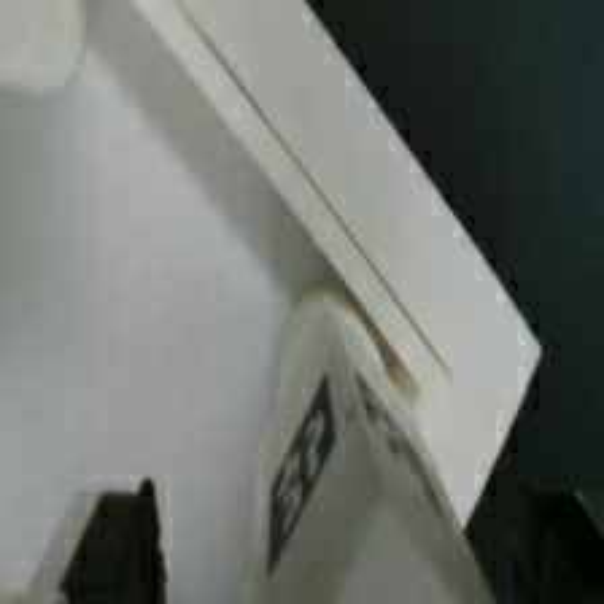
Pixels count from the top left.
The depth of the spot at pixel (101, 381) is 15 centimetres.
The real-world distance between the spot at pixel (122, 430) and the spot at pixel (421, 198) is approximately 11 centimetres.
In this photo, of the spot at pixel (343, 443) and the spot at pixel (465, 146), the one closer to the camera is the spot at pixel (343, 443).
Judging by eye, the spot at pixel (119, 368) is 15 centimetres from the camera.
In the comparison between the spot at pixel (421, 198) and the spot at pixel (546, 182), the closer to the camera is the spot at pixel (421, 198).
The depth of the spot at pixel (122, 430) is 15 centimetres.
